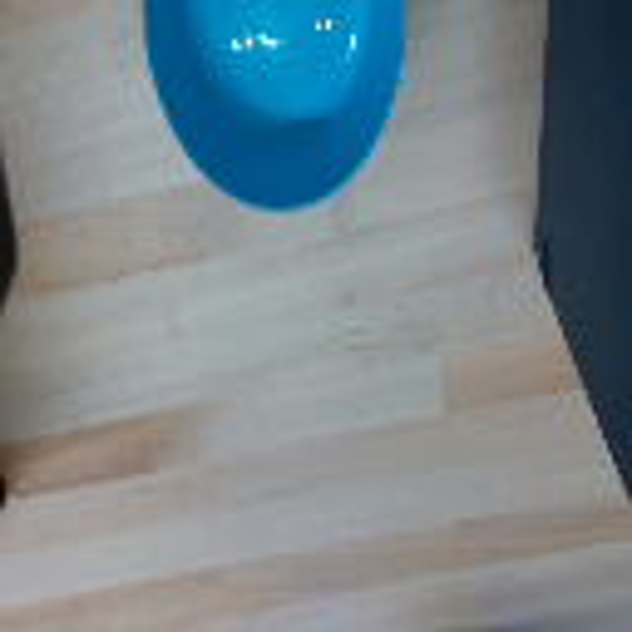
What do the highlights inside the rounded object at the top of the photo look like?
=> Small, bright white spots
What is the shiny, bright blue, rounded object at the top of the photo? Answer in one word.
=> Bowl
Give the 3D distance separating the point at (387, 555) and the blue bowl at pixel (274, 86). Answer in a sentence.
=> Measured in 3D, the distance from the point at (387, 555) to the blue bowl at pixel (274, 86) is 25.9 centimetres.
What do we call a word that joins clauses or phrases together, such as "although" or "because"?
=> It is called a conjunction.
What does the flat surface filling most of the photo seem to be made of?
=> It seems to be made of light-coloured wood.
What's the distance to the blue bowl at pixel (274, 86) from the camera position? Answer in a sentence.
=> The blue bowl at pixel (274, 86) has a depth from the camera of 33.3 centimetres.
